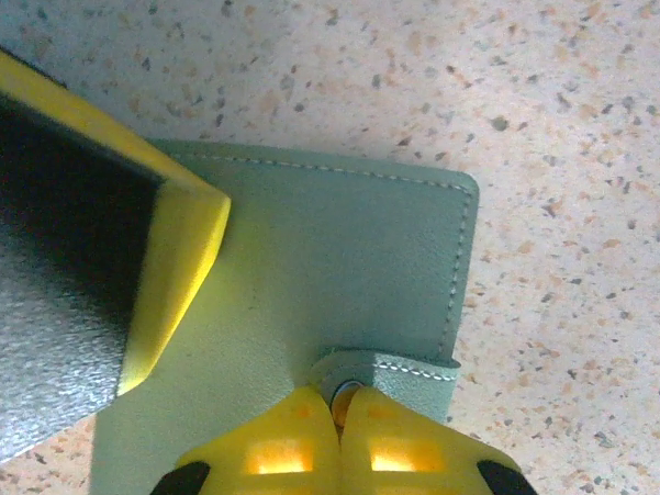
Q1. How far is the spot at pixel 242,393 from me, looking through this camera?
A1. 4.3 inches

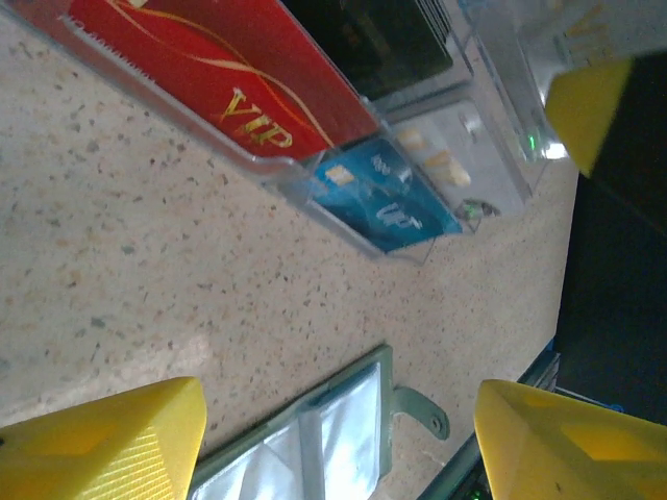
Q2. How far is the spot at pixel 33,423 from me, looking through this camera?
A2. 2.7 inches

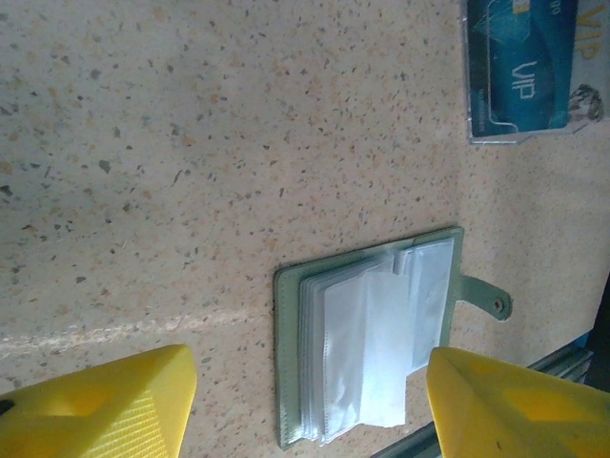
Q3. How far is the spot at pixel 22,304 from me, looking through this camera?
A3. 4.7 inches

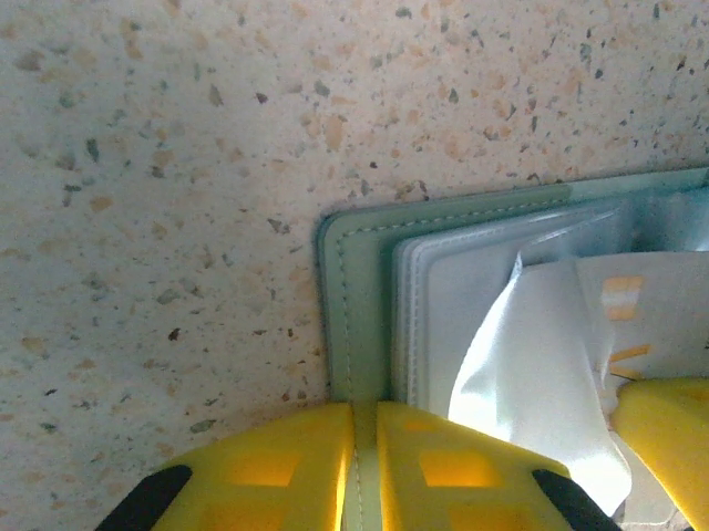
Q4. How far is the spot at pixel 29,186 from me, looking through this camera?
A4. 2.4 inches

